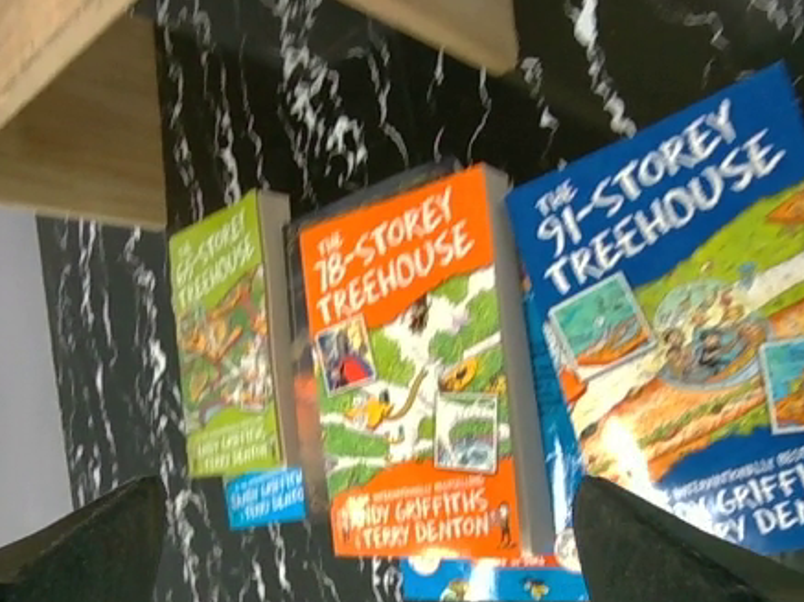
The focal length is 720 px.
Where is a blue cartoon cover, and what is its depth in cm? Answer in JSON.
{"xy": [733, 389], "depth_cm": 31.0}
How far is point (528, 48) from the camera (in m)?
0.409
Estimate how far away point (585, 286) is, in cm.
34.3
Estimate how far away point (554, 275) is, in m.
0.351
